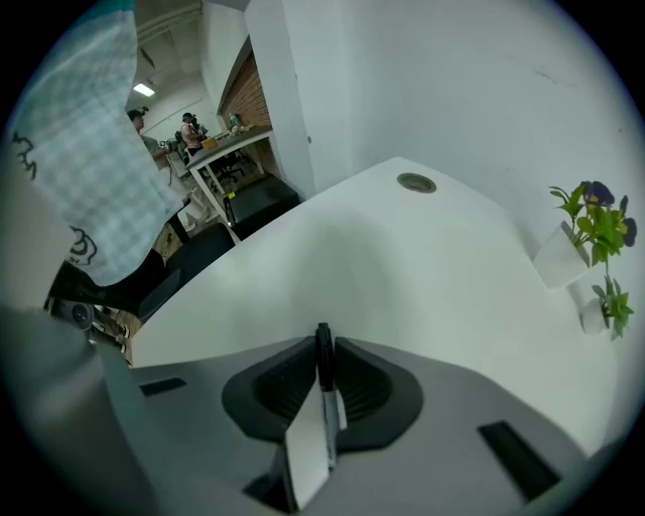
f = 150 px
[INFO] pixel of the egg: no egg visible
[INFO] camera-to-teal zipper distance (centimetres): not in frame
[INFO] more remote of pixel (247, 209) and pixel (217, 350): pixel (247, 209)
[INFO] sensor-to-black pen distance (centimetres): 9.7
